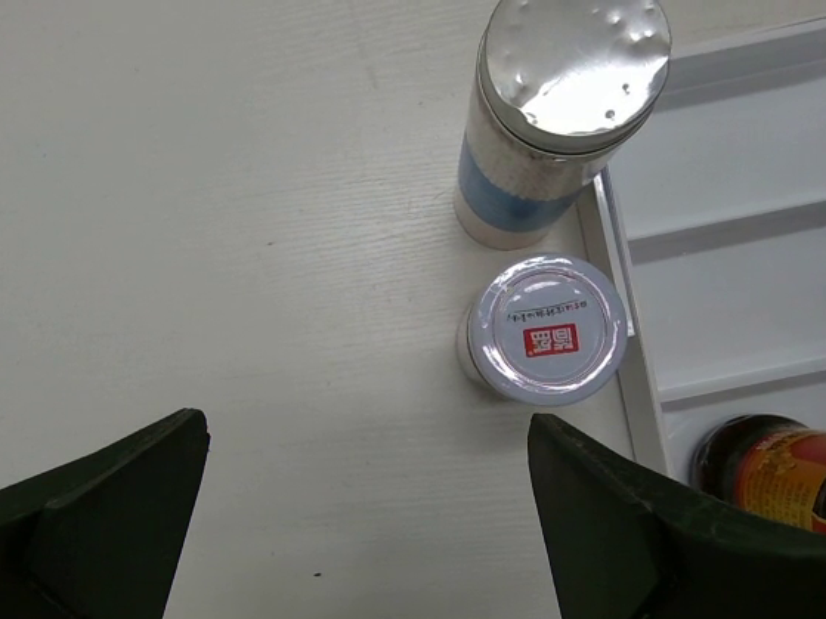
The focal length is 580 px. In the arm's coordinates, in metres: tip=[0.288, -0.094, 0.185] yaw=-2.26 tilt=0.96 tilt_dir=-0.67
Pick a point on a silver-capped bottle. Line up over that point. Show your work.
Silver-capped bottle: at (571, 73)
Going straight down, the gripper lands at: (386, 412)
Error right in the picture ≈ 0.061 m
Error up in the picture ≈ 0.105 m
Picture right, in the arm's axes = (cos(yaw), sin(yaw)) = (cos(-2.26), sin(-2.26)) = (-0.636, -0.772)
Picture up, in the arm's axes = (-sin(yaw), cos(yaw)) = (0.772, -0.636)
Move = error right × picture right + error up × picture up = 0.061 × (-0.636, -0.772) + 0.105 × (0.772, -0.636) = (0.042, -0.114) m
New position = tip + move = (0.288, -0.094) + (0.042, -0.114) = (0.330, -0.208) m
Distance to move = √(0.042² + (-0.114)²) = 0.121 m
Lined up before the move (within 0.02 m)? 0.121 ≥ 0.02, so no
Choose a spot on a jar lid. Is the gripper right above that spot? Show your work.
Jar lid: at (548, 321)
Going straight down, the gripper lands at: (386, 412)
Error right in the picture ≈ 0.067 m
Error up in the picture ≈ 0.037 m
Picture right, in the arm's axes = (cos(yaw), sin(yaw)) = (cos(-2.26), sin(-2.26)) = (-0.636, -0.772)
Picture up, in the arm's axes = (-sin(yaw), cos(yaw)) = (0.772, -0.636)
Move = error right × picture right + error up × picture up = 0.067 × (-0.636, -0.772) + 0.037 × (0.772, -0.636) = (-0.014, -0.075) m
New position = tip + move = (0.288, -0.094) + (-0.014, -0.075) = (0.274, -0.169) m
Distance to move = √((-0.014)² + (-0.075)²) = 0.076 m
Lined up (within 0.02 m)? 0.076 ≥ 0.02, so no
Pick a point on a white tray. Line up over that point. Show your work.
White tray: at (742, 183)
Going straight down, the gripper lands at: (386, 412)
Error right in the picture ≈ 0.192 m
Error up in the picture ≈ 0.122 m
Picture right, in the arm's axes = (cos(yaw), sin(yaw)) = (cos(-2.26), sin(-2.26)) = (-0.636, -0.772)
Picture up, in the arm's axes = (-sin(yaw), cos(yaw)) = (0.772, -0.636)
Move = error right × picture right + error up × picture up = 0.192 × (-0.636, -0.772) + 0.122 × (0.772, -0.636) = (-0.028, -0.226) m
New position = tip + move = (0.288, -0.094) + (-0.028, -0.226) = (0.260, -0.320) m
Distance to move = √((-0.028)² + (-0.226)²) = 0.228 m
Lined up before the move (within 0.02 m)? 0.228 ≥ 0.02, so no
